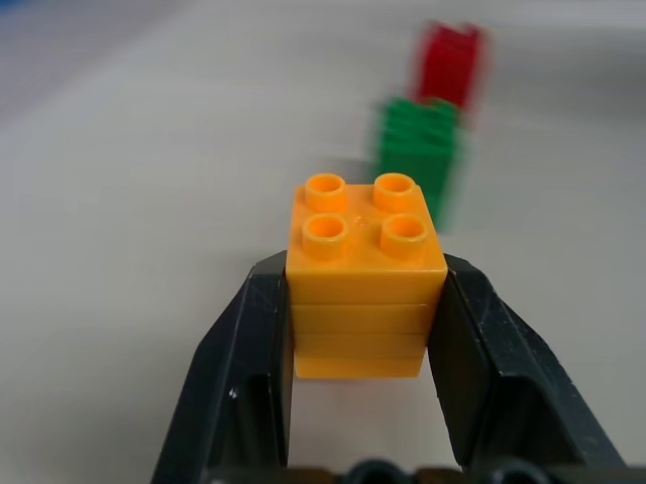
Question: Tell me the distance from the camera to the yellow cube near (x=363, y=273).
Answer: 3.0 inches.

Question: What distance is the point at (x=373, y=164) from the camera at?
Answer: 5.9 inches.

Question: Less than 6.2 inches from the camera: is that where the point at (x=300, y=277) is? (yes/no)
Answer: Yes.

Question: how far between the point at (x=300, y=277) and the yellow cube near (x=363, y=273)
Answer: 0.5 inches.

Question: The point at (x=401, y=309) is how far from the camera?
Answer: 3.3 inches.

Question: distance from camera to the point at (x=452, y=259)?
Answer: 3.3 inches.

Question: The point at (x=452, y=259) from the point at (x=401, y=309), distance?
Answer: 0.6 inches.

Question: Who's closer to the camera, the point at (x=392, y=122) or the point at (x=293, y=249)?
Answer: The point at (x=293, y=249).

